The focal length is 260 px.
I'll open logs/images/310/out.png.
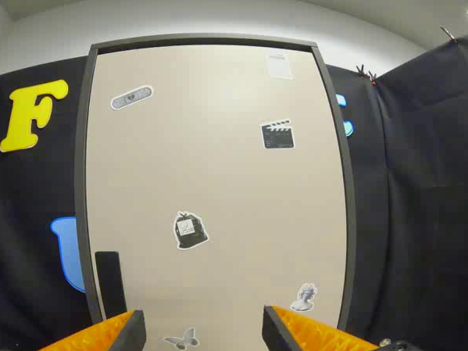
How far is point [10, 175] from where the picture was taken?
0.370 m
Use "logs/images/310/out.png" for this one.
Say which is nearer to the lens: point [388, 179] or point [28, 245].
Point [28, 245]
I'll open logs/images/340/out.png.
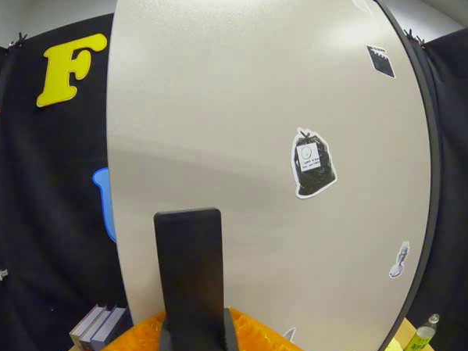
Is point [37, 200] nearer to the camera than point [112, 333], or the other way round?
Point [112, 333]
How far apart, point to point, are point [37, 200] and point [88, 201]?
0.086 m
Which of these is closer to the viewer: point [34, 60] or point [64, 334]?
Point [64, 334]
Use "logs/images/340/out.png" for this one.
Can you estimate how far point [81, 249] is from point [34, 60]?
0.427 m
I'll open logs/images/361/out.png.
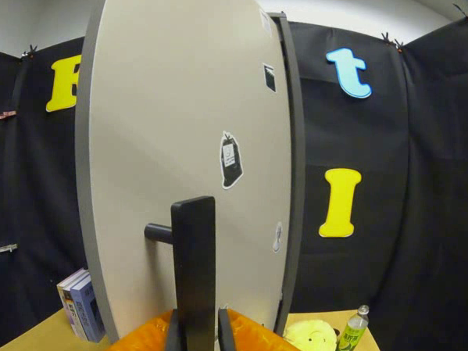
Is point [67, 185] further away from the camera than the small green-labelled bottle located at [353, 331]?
Yes
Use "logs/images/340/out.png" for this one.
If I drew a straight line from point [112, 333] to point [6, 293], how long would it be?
0.283 m
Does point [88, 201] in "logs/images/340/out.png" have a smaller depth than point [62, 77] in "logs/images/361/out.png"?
Yes
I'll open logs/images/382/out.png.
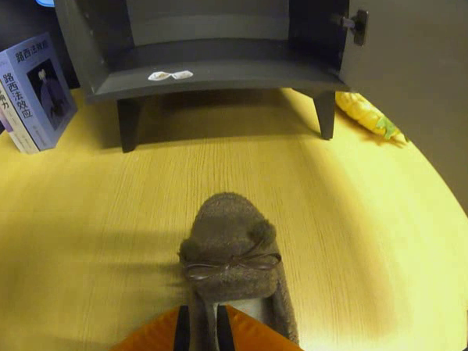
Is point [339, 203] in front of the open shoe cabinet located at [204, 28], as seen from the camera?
Yes
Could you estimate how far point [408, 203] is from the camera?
0.145 m
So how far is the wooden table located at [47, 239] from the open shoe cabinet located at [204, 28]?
0.238 m
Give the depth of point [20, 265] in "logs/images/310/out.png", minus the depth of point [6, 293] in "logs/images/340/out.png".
0.080 m
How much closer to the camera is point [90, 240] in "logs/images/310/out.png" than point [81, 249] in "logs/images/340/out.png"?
0.082 m
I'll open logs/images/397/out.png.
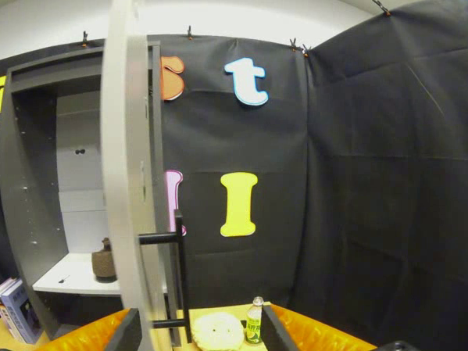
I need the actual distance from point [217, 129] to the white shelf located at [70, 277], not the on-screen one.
0.840 m
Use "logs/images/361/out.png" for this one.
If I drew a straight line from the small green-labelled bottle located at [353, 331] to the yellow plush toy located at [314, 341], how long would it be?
0.052 m
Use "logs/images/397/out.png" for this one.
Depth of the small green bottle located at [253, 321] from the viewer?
0.640 m
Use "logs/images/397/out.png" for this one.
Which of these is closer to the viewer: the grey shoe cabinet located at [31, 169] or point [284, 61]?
The grey shoe cabinet located at [31, 169]
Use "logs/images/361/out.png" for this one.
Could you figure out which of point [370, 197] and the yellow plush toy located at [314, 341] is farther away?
Point [370, 197]
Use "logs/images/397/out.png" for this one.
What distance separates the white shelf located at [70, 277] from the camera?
0.524 m
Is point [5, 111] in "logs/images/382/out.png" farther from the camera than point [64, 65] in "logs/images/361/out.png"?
No
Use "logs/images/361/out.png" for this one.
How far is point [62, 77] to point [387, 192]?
0.703 m
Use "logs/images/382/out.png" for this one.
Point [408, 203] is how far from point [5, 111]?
0.299 m
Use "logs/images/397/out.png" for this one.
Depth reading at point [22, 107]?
0.486 m
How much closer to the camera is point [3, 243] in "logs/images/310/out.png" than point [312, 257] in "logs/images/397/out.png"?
0.822 m
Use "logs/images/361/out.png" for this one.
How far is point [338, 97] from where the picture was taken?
0.421 m
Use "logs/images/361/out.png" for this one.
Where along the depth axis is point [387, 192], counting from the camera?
0.423 m
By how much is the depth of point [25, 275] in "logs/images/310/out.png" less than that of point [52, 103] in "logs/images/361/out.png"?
0.093 m
